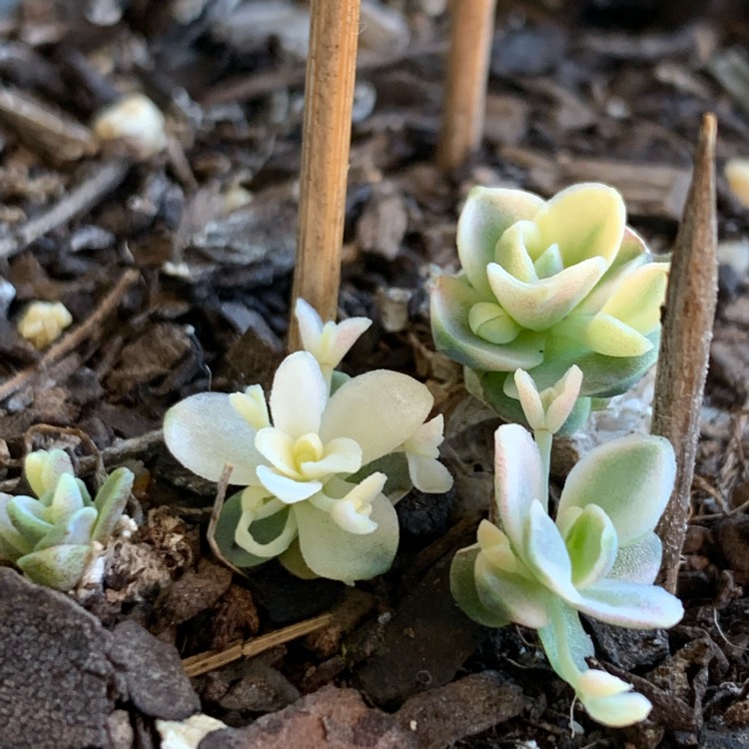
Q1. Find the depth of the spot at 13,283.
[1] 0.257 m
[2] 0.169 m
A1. [2]

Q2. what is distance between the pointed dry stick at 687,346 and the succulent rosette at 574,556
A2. 0.021 m

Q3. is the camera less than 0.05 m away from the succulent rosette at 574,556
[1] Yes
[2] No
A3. [2]

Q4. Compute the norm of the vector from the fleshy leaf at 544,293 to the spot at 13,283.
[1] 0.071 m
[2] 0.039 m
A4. [1]

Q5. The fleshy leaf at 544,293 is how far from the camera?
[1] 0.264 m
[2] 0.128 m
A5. [2]

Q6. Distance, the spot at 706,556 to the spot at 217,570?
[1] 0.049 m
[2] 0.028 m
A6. [1]

